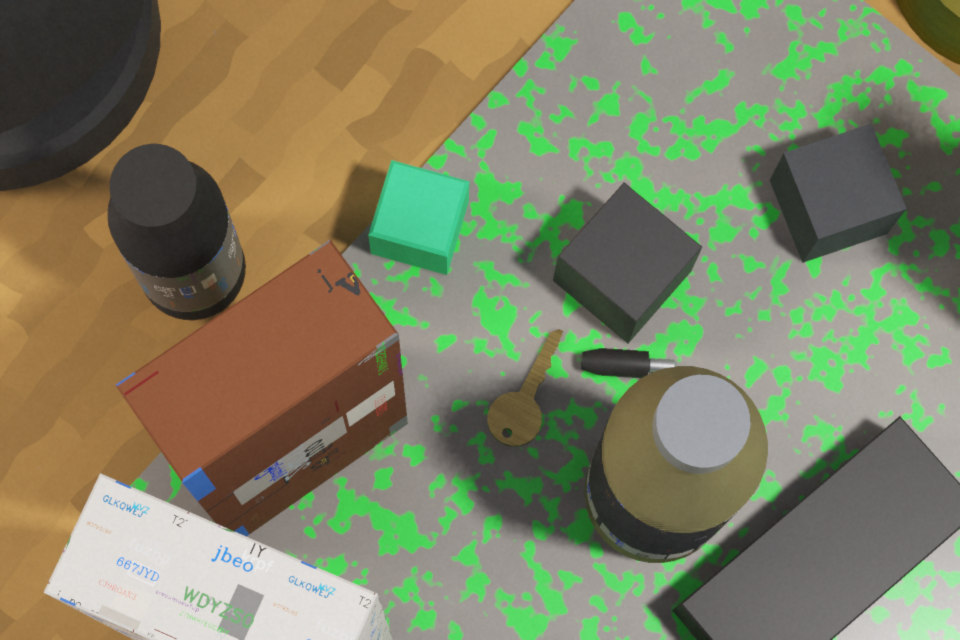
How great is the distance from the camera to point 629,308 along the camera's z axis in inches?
31.22

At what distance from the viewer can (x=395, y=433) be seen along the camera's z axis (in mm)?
821

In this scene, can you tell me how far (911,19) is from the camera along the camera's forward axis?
86.0cm

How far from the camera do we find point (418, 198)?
31.87 inches

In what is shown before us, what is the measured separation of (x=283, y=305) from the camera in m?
0.664

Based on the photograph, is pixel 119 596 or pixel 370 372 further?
pixel 370 372

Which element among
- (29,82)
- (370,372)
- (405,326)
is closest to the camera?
(370,372)

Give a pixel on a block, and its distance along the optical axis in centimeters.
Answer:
(626, 262), 79.7 centimeters

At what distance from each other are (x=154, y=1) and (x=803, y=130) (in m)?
0.267

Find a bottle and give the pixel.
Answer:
(175, 232)

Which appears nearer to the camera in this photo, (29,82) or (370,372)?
(370,372)

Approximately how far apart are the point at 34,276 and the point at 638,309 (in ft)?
0.794

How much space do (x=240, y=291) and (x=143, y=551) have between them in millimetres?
222

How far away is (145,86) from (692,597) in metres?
0.298

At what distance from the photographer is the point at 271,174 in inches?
33.33

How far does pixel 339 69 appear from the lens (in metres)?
0.857

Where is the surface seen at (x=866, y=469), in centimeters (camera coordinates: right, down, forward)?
(14.6, 5.7, 79.2)

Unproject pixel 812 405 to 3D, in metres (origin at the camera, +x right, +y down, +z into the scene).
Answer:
(0.131, 0.034, 0.826)

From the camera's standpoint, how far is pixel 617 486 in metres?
0.707
